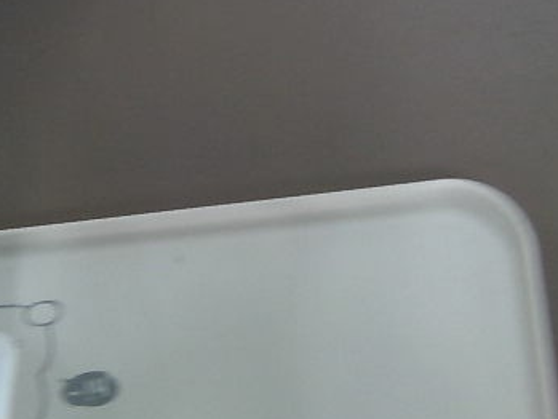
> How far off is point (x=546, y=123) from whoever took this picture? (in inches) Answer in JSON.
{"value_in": 13.7}
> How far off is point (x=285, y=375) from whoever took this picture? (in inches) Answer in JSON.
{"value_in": 13.4}
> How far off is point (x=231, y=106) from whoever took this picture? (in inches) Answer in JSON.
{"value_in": 14.4}
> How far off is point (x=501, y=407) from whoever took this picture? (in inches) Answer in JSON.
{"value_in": 12.9}
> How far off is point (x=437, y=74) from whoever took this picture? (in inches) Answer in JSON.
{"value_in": 14.1}
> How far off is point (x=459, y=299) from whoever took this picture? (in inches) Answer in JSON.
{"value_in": 13.3}
